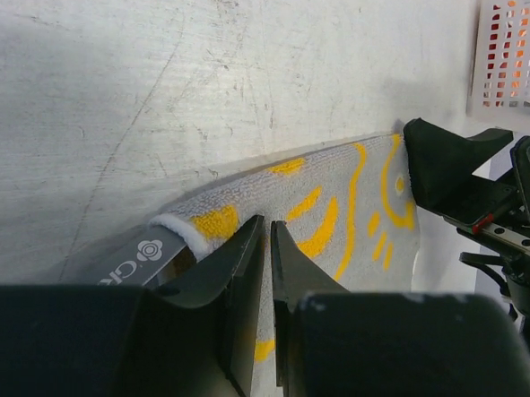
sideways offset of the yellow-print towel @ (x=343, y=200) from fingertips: right: 4 cm
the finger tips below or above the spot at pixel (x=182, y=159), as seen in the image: below
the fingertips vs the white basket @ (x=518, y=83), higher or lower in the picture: lower
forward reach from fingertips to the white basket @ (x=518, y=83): 24 cm
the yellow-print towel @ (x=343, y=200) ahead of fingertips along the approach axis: 4 cm
